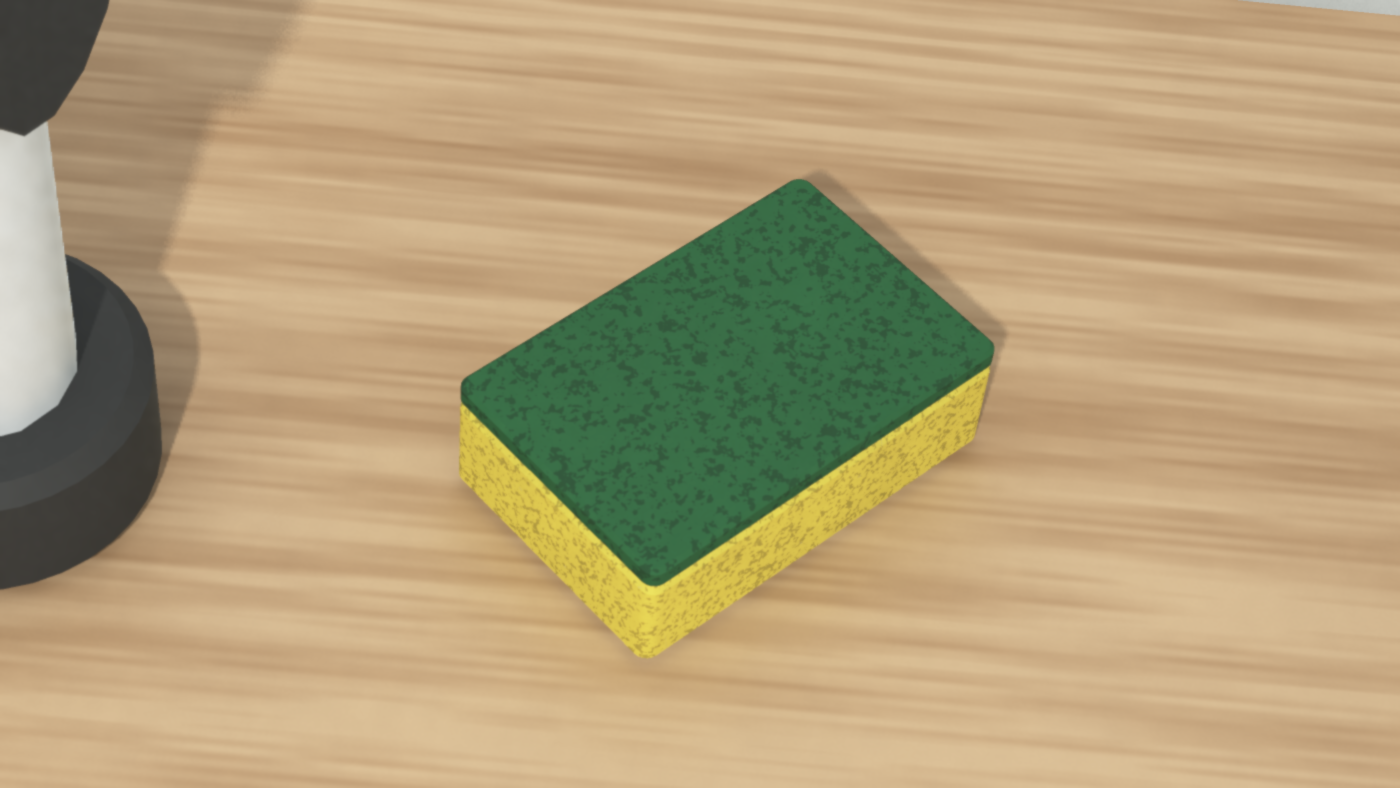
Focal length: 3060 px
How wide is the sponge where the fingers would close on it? 7.2 centimeters
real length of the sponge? 10.5 centimeters
